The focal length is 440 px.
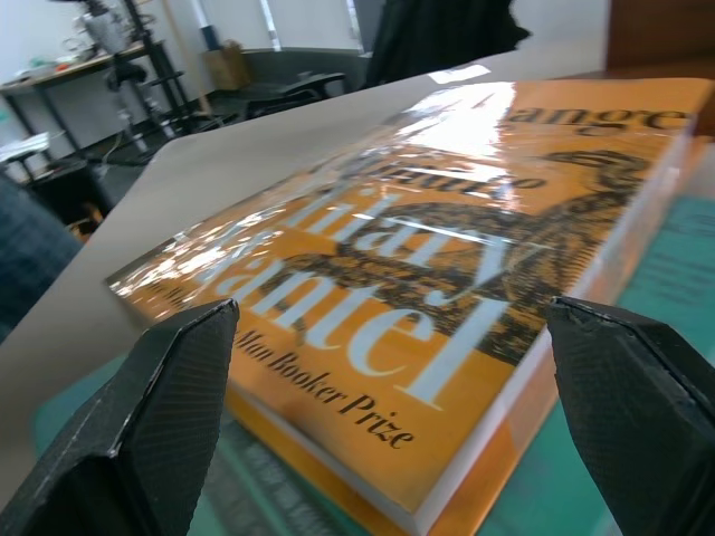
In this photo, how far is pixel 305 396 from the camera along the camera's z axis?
120mm

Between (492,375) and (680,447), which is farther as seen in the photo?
(492,375)

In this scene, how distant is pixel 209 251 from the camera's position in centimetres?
20.5

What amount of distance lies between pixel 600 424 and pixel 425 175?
148mm

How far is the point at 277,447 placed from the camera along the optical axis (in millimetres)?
138

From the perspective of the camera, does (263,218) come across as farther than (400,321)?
Yes

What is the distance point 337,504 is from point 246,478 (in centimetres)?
4.2

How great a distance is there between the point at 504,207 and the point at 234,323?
0.114 metres

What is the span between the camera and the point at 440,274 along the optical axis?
0.482 feet

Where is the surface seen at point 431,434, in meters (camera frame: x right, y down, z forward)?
(0.019, 0.038, 0.102)

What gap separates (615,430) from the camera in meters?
0.074

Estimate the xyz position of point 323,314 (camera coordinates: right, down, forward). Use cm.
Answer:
(-0.9, 1.5, 14.6)

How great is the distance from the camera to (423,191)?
19.6 cm

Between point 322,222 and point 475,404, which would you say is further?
point 322,222

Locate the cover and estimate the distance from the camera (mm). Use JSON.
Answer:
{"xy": [425, 280], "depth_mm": 146}

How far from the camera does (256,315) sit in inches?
6.12

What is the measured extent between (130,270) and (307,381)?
0.137 meters

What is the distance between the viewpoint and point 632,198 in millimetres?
154
